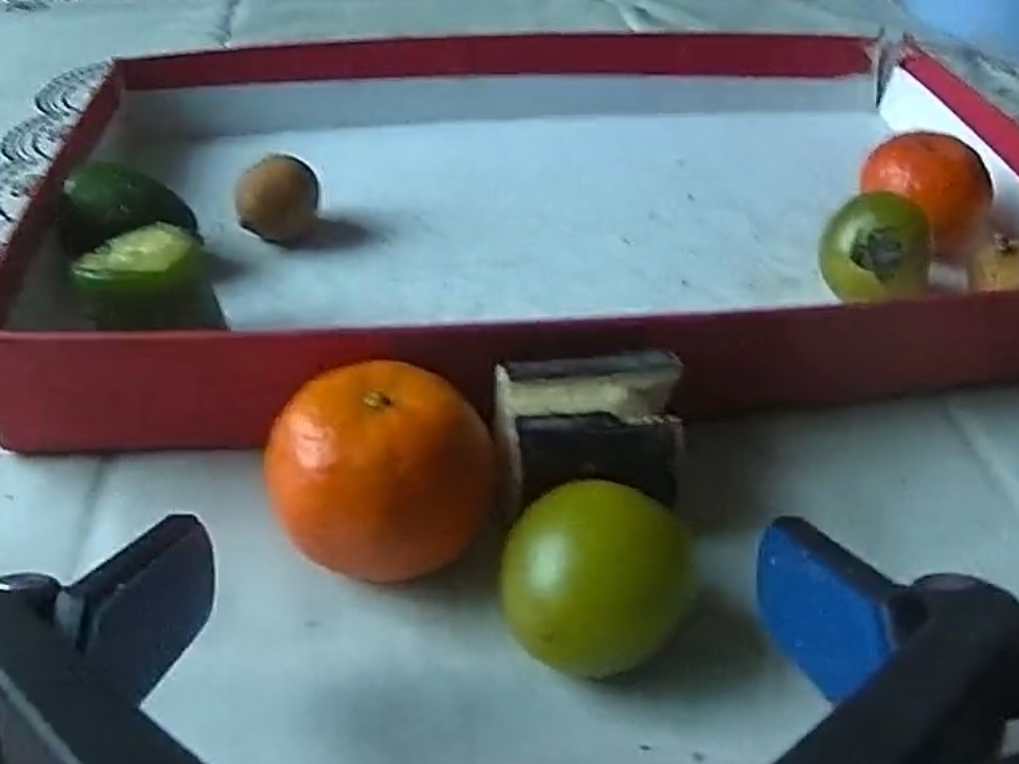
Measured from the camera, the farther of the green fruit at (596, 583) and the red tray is the red tray.
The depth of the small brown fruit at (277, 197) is 28.3 cm.
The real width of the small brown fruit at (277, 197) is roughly 2.4 cm.
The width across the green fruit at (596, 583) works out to 3.3 cm.
